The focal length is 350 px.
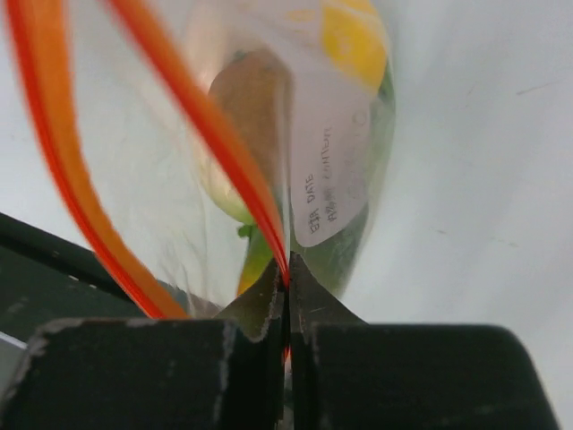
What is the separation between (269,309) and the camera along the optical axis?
0.084 metres

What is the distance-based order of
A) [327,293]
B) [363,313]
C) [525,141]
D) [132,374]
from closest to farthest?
[132,374] < [327,293] < [525,141] < [363,313]

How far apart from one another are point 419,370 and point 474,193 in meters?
0.340

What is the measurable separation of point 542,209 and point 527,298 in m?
0.090

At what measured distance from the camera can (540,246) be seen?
1.069 feet

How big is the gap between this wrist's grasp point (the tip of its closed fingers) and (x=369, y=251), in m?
0.222

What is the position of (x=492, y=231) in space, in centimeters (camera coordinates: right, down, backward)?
(19.7, 1.9, -33.0)

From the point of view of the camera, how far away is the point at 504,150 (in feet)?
1.035

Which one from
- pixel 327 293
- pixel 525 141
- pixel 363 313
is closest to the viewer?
pixel 327 293

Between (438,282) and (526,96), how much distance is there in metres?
0.189

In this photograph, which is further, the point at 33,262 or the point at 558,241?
the point at 33,262

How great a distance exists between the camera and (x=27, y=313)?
43.7 centimetres

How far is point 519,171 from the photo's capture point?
31.7 centimetres

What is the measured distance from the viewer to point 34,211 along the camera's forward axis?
41.4 centimetres

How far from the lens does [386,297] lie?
1.188 feet

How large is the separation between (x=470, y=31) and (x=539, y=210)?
0.574 feet

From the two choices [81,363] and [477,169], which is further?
[477,169]

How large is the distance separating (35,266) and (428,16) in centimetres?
50.9

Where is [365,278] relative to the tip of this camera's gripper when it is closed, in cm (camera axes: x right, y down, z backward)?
(8.2, 5.2, -21.1)

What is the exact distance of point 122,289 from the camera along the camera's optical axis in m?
0.411

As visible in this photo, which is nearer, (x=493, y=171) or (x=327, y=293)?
(x=327, y=293)

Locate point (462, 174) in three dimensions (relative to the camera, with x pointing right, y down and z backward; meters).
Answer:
(0.164, -0.035, -0.325)

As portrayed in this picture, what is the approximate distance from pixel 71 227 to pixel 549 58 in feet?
1.697

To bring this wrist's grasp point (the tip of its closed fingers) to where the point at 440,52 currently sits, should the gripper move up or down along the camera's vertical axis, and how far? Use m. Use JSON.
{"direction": "up", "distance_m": 0.159}

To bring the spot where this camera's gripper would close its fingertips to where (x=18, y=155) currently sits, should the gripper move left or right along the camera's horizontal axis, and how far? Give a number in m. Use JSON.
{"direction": "left", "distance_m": 0.311}

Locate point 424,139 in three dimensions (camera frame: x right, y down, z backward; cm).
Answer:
(12.8, -6.7, -32.4)

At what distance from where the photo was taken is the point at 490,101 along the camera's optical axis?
1.017 ft
